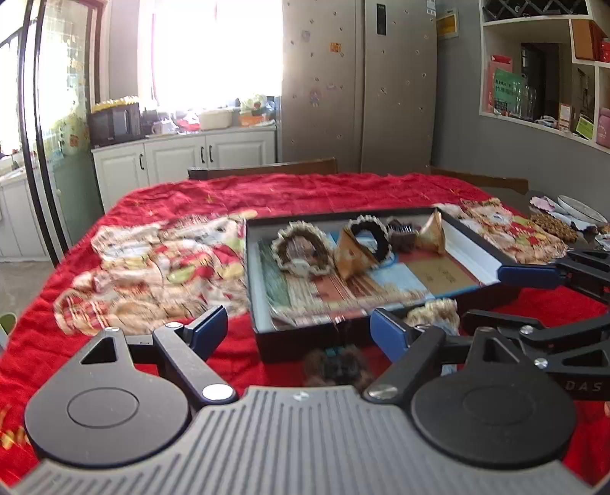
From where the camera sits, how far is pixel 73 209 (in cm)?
157.7

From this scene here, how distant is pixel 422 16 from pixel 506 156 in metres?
0.963

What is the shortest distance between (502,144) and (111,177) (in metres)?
2.439

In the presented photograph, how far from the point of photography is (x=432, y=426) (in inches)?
1.73

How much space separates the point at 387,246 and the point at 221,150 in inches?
65.16

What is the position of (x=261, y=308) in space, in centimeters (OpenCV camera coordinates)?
(-4.1, 6.5, 27.3)

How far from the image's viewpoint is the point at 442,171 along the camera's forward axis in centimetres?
85.2

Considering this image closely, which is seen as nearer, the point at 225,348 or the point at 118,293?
the point at 225,348

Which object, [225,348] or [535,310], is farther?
[535,310]

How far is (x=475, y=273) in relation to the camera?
1.070ft

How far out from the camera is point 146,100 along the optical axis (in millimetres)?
1780

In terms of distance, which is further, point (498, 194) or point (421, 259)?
point (498, 194)

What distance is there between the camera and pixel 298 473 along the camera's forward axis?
35 millimetres

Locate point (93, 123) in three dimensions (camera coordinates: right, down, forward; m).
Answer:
(-1.519, -0.862, 1.520)

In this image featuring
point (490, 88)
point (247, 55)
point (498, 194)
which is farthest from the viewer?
point (247, 55)

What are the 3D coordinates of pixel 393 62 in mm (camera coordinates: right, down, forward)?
(505, -1000, 1293)

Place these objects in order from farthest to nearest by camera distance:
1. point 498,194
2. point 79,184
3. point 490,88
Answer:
point 79,184, point 490,88, point 498,194

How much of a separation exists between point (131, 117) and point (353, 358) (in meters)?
2.037

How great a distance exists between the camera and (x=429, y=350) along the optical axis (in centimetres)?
7.9

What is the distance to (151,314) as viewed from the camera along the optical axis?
0.268 meters

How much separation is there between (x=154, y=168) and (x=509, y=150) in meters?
2.112

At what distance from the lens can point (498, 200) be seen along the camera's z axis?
1.869ft

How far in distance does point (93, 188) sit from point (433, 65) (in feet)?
8.356
